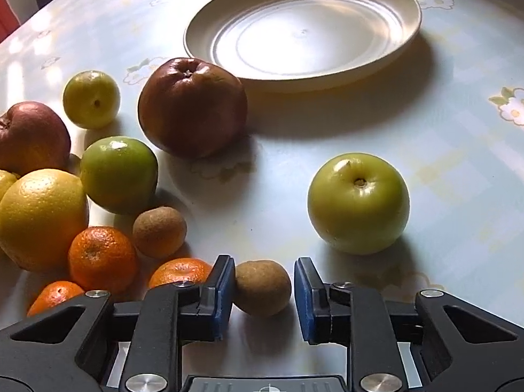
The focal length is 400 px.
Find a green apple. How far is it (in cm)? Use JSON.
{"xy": [358, 201], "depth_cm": 16.4}
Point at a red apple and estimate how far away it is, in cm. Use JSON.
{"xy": [29, 136], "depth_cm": 23.5}
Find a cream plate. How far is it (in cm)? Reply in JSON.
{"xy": [296, 31], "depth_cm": 32.9}
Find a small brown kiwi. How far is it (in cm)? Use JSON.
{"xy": [263, 288], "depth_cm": 13.7}
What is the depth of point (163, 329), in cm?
7.6
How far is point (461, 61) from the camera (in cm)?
27.3
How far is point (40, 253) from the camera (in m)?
0.184
